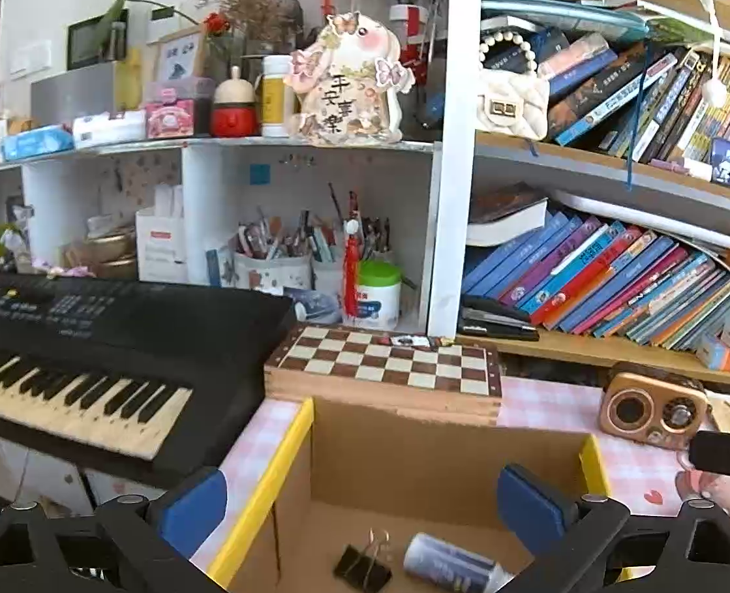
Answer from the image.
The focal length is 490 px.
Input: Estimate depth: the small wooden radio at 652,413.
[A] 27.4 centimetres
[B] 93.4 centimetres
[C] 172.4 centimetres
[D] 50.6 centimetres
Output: [D] 50.6 centimetres
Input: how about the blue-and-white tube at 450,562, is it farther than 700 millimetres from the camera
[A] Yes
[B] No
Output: [B] No
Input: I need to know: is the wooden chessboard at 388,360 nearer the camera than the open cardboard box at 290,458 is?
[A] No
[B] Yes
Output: [A] No
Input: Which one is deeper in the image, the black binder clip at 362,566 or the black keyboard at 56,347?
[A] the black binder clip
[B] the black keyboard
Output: [B] the black keyboard
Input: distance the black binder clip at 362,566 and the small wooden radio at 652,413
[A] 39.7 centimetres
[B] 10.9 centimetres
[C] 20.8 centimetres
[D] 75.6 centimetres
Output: [A] 39.7 centimetres
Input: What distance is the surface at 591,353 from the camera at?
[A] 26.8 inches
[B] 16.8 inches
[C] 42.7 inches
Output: [A] 26.8 inches
